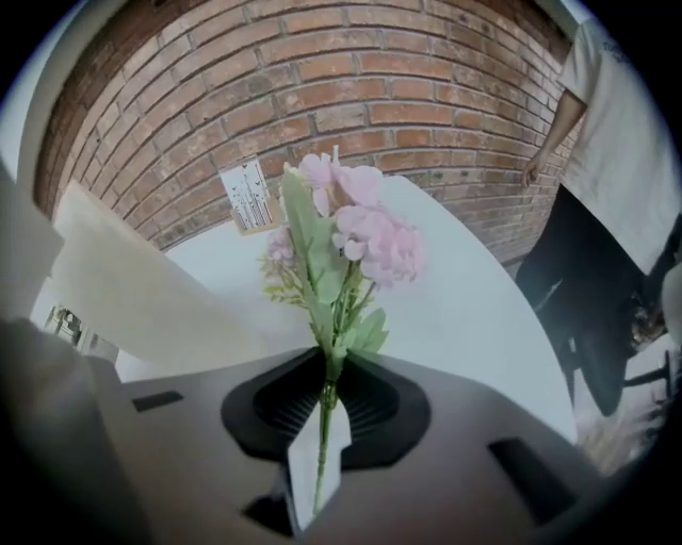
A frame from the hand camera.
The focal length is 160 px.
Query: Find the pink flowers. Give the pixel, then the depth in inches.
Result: 346,230, 3.1 inches
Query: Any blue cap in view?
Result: no
